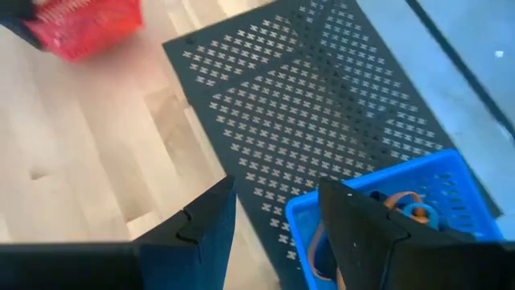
- How far must you still advance to be level with the blue tray at (372,180)?
- 9.4 centimetres
- sideways move needed to align with the blue tray at (372,180)?
- Right 8.4 centimetres
